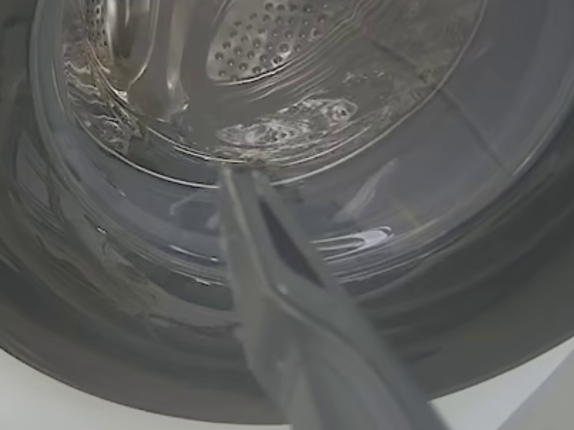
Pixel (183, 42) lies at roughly 17.7 in from the camera.
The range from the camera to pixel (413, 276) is 20.7 in.
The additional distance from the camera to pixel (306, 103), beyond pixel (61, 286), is 2.8 in.
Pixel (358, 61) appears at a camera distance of 19.4 in.
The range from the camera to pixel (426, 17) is 18.9 in.
